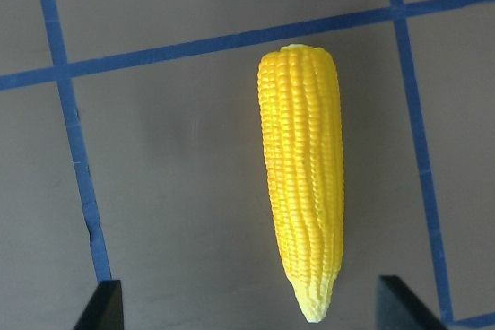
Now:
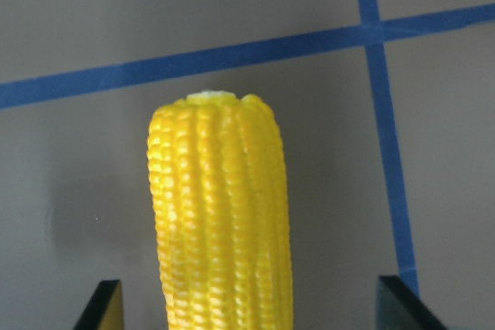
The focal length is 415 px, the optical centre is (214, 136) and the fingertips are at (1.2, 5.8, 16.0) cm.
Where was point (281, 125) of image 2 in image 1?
[336, 65]
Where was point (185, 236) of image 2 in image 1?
[281, 122]
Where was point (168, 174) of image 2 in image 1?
[272, 88]
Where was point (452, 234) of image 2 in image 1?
[457, 149]
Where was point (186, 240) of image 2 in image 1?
[282, 124]
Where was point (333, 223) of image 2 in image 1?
[372, 137]
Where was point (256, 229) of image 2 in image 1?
[321, 117]
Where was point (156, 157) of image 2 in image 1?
[264, 80]
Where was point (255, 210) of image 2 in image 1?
[321, 106]
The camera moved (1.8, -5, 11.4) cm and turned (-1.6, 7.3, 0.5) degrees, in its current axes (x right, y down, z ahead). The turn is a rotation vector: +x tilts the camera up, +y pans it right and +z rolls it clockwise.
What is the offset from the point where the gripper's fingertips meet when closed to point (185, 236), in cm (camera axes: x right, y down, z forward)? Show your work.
In image 1: (281, 122)
Lens distortion: small
Corrected for the turn = (281, 122) rotated by (1.6, -7.3, -0.5) degrees = (227, 110)
Disparity in y = 110 - 236 = -126 px
Pixels from centre = 110 - 136 = -26 px
Depth = (focal length * move down - pixels from centre * move ahead) / disparity = (415 * (-5) - (-26) * 11.4) / (-126) = (-2075 - (-296.4)) / (-126) = -1778.6 / (-126) = 14.1 cm
Right of the camera = (x - centre x) * depth / focal length = (185 - 214) * 14.1 / 415 = -1.0 cm
Down from the camera = (y - centre y) * depth / focal length = (236 - 136) * 14.1 / 415 = 3.4 cm
Offset = (right, down, depth) - fingertips = (-1.0, 3.4, 14.1) - (1.2, 5.8, 16.0) = (-2.2, -2.4, -1.9) cm
Would closing now pinch that exact spot? no
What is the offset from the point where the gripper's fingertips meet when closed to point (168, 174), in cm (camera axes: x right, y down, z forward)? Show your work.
In image 1: (272, 88)
Lens distortion: small
Corrected for the turn = (272, 88) rotated by (1.6, -7.3, -0.5) degrees = (218, 76)
Disparity in y = 76 - 174 = -98 px
Pixels from centre = 76 - 136 = -60 px
Depth = (focal length * move down - pixels from centre * move ahead) / disparity = (415 * (-5) - (-60) * 11.4) / (-98) = (-2075 - (-684)) / (-98) = -1391 / (-98) = 14.2 cm
Right of the camera = (x - centre x) * depth / focal length = (168 - 214) * 14.2 / 415 = -1.6 cm
Down from the camera = (y - centre y) * depth / focal length = (174 - 136) * 14.2 / 415 = 1.3 cm
Offset = (right, down, depth) - fingertips = (-1.6, 1.3, 14.2) - (1.2, 5.8, 16.0) = (-2.8, -4.5, -1.8) cm
Would closing now pinch that exact spot? no
